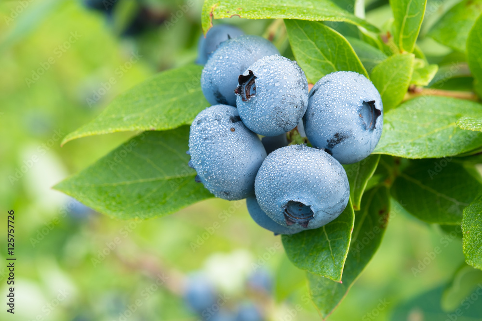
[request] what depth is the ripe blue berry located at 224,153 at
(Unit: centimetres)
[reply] Roughly 9.6 cm
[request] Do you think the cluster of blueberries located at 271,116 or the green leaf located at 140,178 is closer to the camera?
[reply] The cluster of blueberries
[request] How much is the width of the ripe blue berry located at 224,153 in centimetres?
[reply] Roughly 1.6 cm
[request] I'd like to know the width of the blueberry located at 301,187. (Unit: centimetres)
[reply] Roughly 1.5 cm
